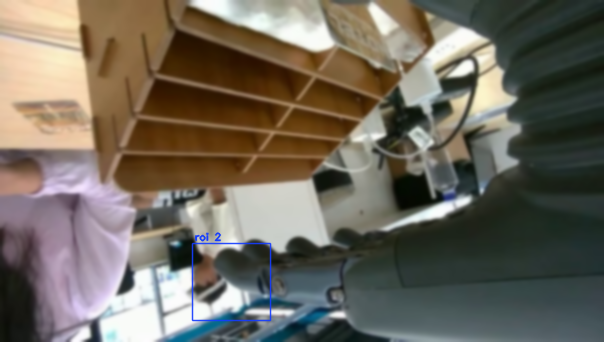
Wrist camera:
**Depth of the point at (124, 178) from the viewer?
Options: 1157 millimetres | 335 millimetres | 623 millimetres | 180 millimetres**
180 millimetres

